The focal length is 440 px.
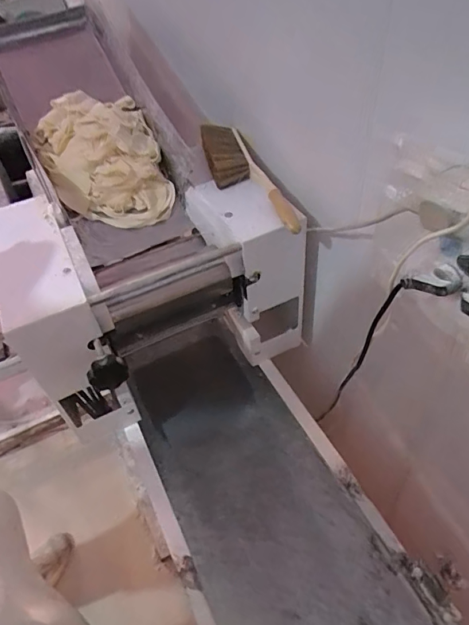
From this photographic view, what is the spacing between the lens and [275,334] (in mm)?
954

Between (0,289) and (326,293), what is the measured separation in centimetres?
59.3

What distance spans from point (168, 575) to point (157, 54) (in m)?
1.471

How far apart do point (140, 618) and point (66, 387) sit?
2.953 feet

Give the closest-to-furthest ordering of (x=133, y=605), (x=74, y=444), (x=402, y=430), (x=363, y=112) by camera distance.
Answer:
(x=363, y=112) → (x=402, y=430) → (x=133, y=605) → (x=74, y=444)

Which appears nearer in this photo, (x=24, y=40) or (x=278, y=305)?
(x=278, y=305)

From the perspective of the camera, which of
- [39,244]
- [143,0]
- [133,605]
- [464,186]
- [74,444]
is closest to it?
[464,186]

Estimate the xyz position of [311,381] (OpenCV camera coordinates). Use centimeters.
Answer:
(17.9, 16.2, 103.7)

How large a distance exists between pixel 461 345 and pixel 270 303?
429 mm

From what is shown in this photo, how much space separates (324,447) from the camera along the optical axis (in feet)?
2.859

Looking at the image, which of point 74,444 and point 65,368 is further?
point 74,444

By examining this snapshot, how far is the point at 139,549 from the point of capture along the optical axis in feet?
4.491

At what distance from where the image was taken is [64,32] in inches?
43.90

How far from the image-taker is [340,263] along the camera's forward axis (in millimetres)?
816

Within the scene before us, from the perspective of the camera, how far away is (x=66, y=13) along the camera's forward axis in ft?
3.701

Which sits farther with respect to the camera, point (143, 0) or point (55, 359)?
point (143, 0)

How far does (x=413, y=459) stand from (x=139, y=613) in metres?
0.918

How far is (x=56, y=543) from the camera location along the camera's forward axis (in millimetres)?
1343

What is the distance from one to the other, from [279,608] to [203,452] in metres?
0.317

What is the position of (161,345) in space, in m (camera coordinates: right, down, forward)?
(-0.172, 0.078, 1.048)

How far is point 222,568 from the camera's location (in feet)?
2.624

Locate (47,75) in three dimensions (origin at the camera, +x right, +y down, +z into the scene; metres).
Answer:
(-0.428, -0.541, 1.011)

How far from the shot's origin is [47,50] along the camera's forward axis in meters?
1.101
